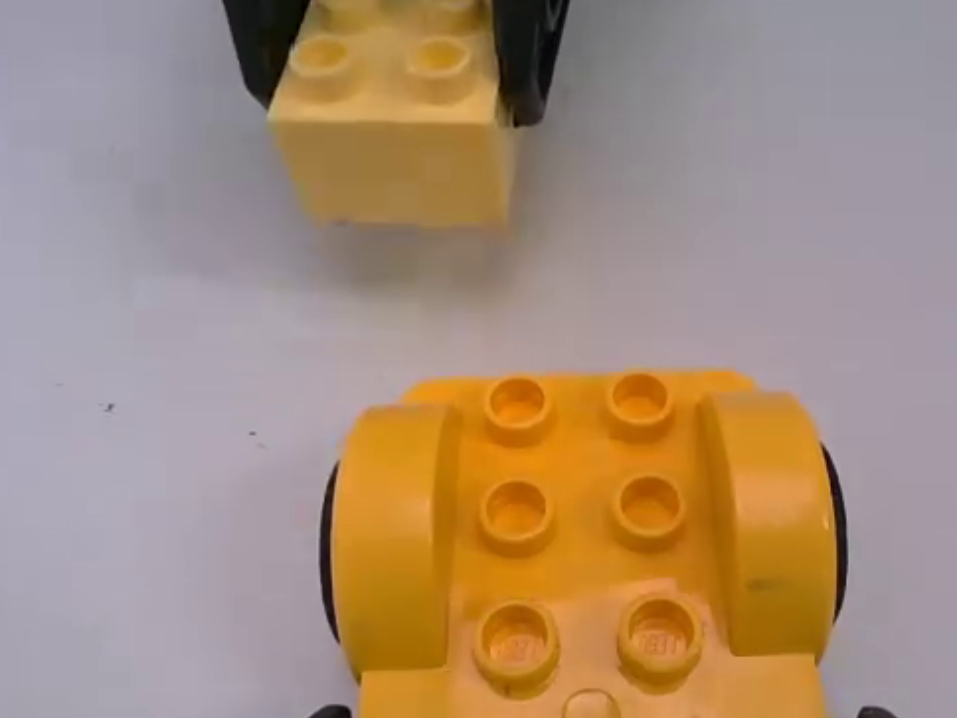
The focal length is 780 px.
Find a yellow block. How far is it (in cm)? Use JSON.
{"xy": [390, 129], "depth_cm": 10.8}
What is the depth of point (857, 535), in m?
0.118
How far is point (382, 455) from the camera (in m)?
0.088
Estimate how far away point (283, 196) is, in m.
0.153
